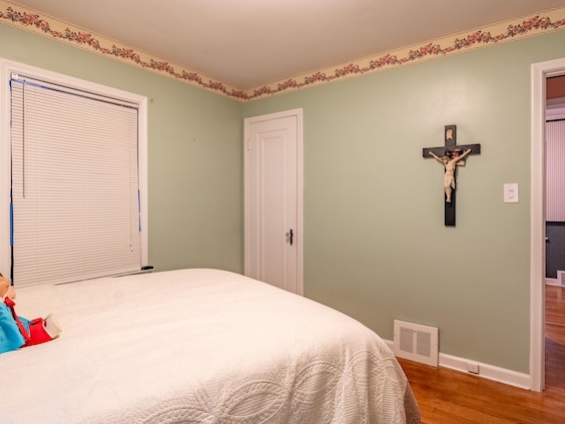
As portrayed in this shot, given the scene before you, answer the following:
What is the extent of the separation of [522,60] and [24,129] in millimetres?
3227

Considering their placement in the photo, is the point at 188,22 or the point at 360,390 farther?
the point at 188,22

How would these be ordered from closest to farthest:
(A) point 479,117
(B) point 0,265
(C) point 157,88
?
1. (B) point 0,265
2. (A) point 479,117
3. (C) point 157,88

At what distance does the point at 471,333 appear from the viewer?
2.46 meters

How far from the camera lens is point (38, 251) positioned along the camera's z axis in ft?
7.20

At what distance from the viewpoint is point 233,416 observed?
3.24 ft

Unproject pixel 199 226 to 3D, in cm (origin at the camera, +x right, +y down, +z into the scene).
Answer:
(-78, 13, 320)

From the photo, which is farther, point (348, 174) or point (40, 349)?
point (348, 174)

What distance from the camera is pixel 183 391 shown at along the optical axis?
3.08 ft

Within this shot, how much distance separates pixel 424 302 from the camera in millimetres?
2628

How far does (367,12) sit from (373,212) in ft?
4.75

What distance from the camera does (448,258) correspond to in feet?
8.31

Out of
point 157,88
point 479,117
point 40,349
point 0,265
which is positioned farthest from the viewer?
point 157,88

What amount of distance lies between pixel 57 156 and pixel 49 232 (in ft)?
1.66

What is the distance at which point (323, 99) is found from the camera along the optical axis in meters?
3.11

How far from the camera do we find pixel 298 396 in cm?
113

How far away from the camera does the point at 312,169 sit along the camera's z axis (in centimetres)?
319

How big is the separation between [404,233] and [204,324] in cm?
187

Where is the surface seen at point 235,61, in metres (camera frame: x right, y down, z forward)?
(-0.40, -1.28, 2.91)

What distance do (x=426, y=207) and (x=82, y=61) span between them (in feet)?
8.89

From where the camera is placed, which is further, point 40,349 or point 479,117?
point 479,117

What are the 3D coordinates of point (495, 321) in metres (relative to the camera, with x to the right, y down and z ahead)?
(1.47, 0.75, 2.38)

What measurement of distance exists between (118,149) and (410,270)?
2.44 meters
